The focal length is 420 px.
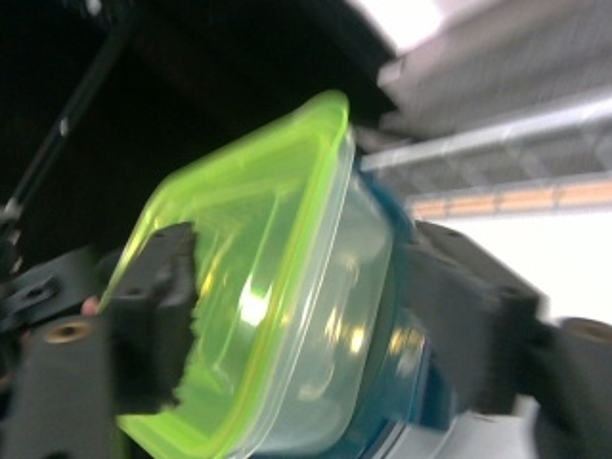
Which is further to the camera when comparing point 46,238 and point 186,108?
point 186,108

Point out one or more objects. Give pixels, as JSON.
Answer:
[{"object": "container", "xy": [274, 287]}]

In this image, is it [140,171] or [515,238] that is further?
[140,171]

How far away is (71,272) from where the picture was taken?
19.9 cm

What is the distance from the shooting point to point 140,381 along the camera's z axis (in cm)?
7.5

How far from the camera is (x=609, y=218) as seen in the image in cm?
18.0

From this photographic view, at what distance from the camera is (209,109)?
4.144 feet

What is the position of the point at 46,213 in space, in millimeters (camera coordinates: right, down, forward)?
(-664, -42, 1004)

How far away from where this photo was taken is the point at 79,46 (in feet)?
3.34

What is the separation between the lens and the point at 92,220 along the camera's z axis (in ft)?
3.58

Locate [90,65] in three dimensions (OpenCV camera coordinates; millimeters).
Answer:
(-566, -431, 1041)

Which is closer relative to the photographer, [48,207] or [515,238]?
[515,238]

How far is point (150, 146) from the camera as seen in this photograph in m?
1.19

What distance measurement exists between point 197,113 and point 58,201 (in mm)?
480

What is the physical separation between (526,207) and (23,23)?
3.890 feet

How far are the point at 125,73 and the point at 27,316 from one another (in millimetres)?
1096

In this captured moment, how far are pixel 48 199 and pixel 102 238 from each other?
0.565 ft

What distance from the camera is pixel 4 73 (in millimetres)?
932
